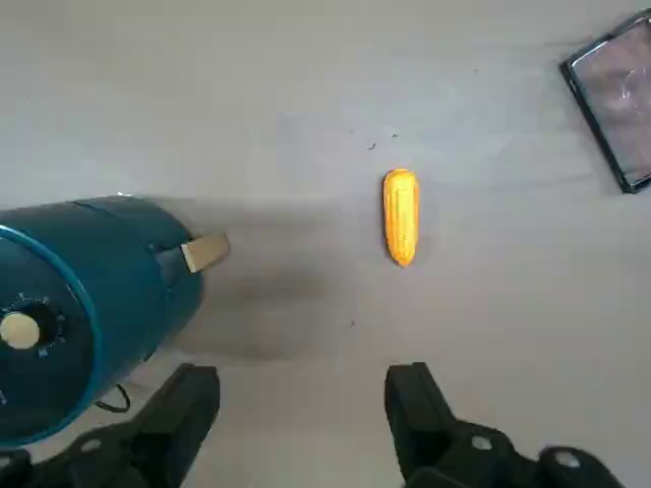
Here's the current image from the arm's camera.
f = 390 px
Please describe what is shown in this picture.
A black two-fingered gripper is open above a pale grey surface on which there are a yellow ear of corn, a teal rounded appliance with a dial and a tan handle, and part of a dark-rimmed object.
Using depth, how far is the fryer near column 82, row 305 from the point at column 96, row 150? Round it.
approximately 12 inches
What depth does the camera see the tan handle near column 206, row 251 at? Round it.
approximately 20 inches
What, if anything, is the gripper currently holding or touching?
The gripper does not appear to be holding anything.
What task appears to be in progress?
Possibly preparing to pick up an item
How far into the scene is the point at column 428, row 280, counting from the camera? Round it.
approximately 23 inches
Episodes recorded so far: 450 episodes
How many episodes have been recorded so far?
450 episodes
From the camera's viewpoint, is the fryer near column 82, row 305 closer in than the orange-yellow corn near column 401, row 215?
yes
